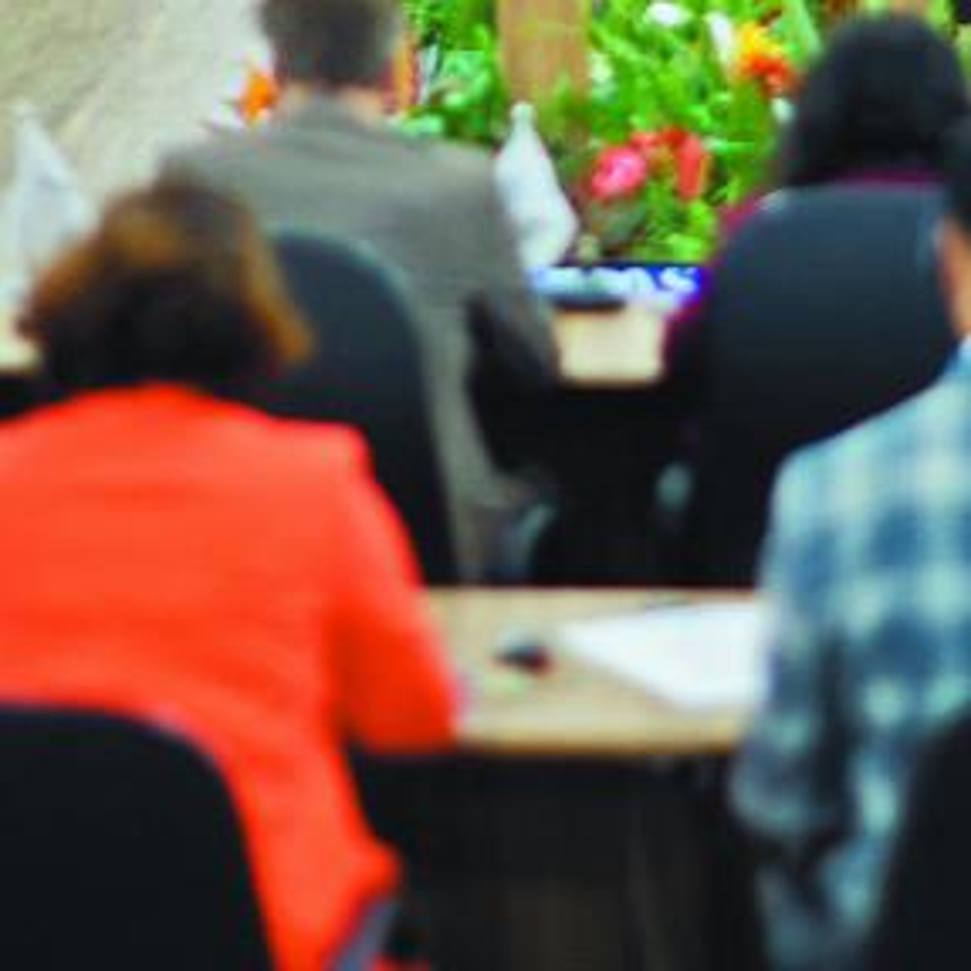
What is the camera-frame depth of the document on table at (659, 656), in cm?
346.9
